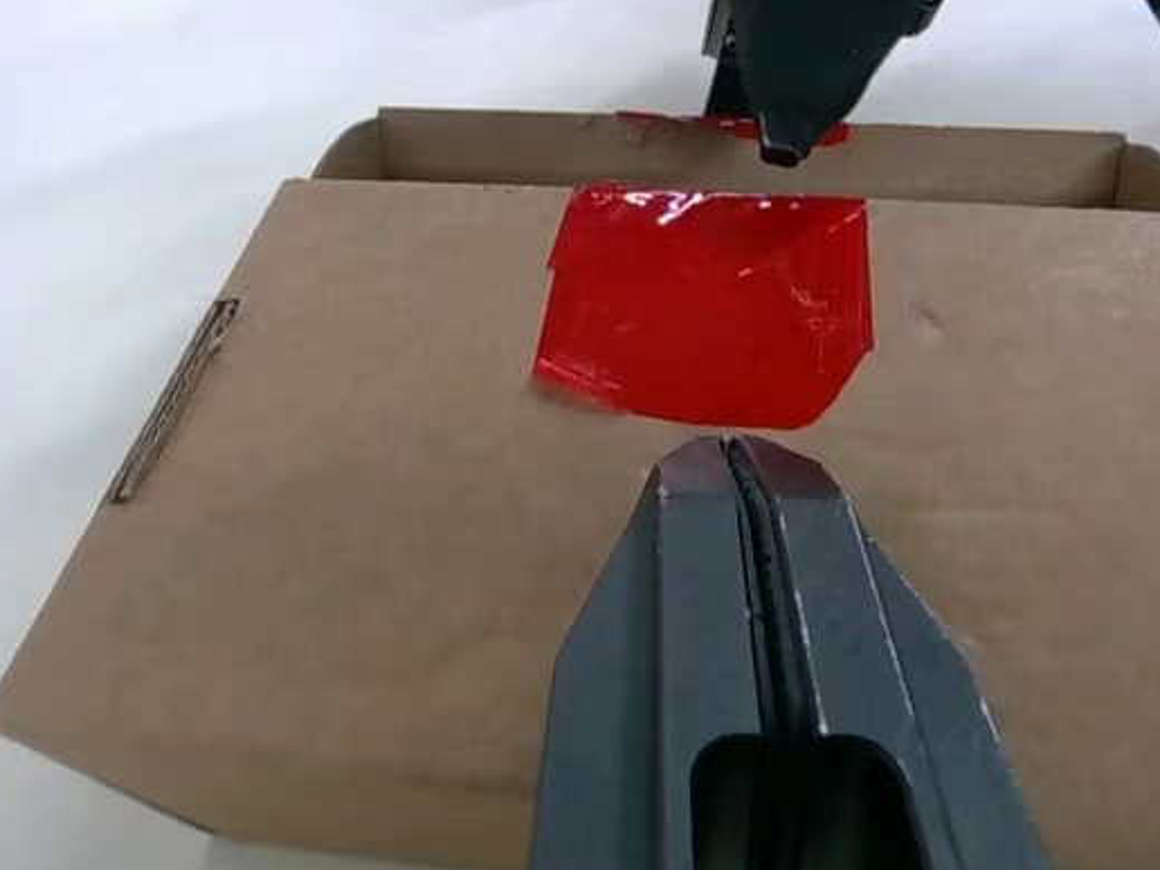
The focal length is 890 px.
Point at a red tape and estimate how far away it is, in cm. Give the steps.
Location: (716, 309)
Edge pixels: (549, 299), (870, 317)
Size in the image = sqrt((870 - 549)**2 + (317 - 299)**2) = 322 px
Real size ~ 4.5 cm
Distance from the camera = focal length * real size / size in the image = 890 * 4.5 / 322 = 12.4 cm
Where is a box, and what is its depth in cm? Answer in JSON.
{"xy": [295, 635], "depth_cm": 9.8}
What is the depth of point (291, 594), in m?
0.101
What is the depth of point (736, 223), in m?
0.134
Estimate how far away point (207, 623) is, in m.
0.100
